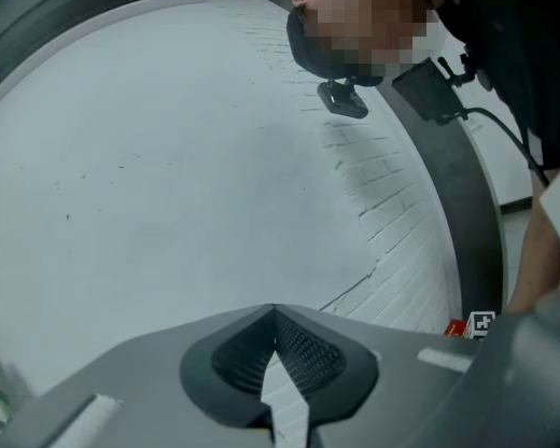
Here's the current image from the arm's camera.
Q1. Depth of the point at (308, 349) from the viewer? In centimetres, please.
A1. 6.9 cm

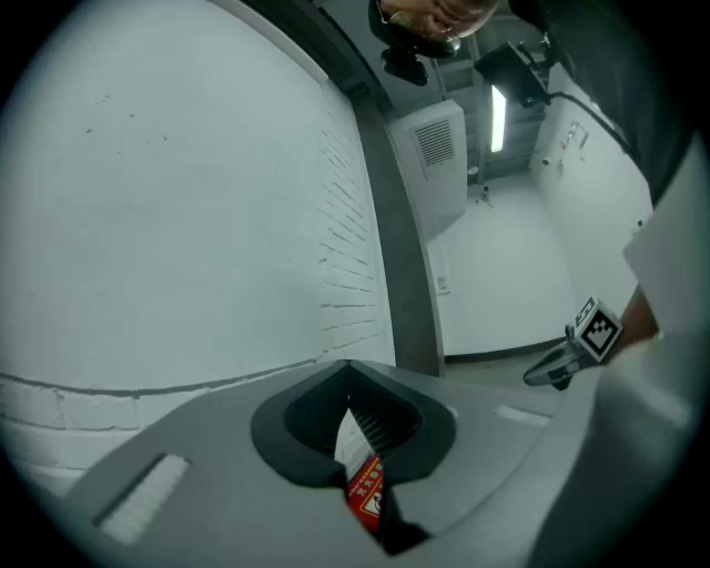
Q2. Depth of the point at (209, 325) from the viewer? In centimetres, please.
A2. 19.6 cm

